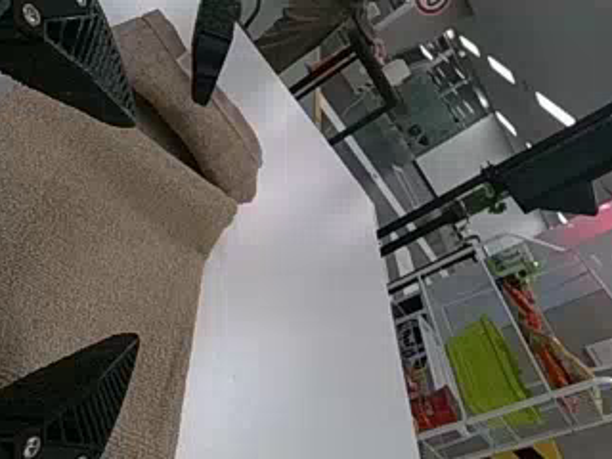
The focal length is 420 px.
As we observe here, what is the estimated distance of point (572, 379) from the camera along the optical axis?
4.261ft

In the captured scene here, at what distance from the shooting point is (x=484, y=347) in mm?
1517

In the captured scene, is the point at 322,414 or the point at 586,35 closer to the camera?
the point at 322,414

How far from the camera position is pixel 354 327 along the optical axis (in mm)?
533

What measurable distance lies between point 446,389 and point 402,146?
7.65 metres

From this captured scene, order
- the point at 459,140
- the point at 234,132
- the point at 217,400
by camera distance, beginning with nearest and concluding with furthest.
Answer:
1. the point at 217,400
2. the point at 234,132
3. the point at 459,140

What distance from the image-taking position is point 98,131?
273 mm

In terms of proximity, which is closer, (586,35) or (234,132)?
(234,132)

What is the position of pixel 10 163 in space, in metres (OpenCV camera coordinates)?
(-0.161, -0.036, 0.222)

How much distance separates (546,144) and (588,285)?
757 millimetres

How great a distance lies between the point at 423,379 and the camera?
1820mm

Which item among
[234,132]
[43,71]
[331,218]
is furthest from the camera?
[331,218]

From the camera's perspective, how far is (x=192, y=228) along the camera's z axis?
0.998 feet

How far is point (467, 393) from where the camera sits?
1471 mm

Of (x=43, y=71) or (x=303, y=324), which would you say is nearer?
(x=43, y=71)

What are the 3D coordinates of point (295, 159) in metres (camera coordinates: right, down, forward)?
(-0.017, -0.112, 0.665)

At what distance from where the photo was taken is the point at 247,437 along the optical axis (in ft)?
0.93

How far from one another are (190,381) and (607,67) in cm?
544.7

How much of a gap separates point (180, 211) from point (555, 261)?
225.2 cm

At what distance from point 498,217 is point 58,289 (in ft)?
37.30

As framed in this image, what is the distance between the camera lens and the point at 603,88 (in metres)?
4.60

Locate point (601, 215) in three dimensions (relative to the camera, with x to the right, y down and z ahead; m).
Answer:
(1.752, -0.085, 2.458)

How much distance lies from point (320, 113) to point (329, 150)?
158.25 inches
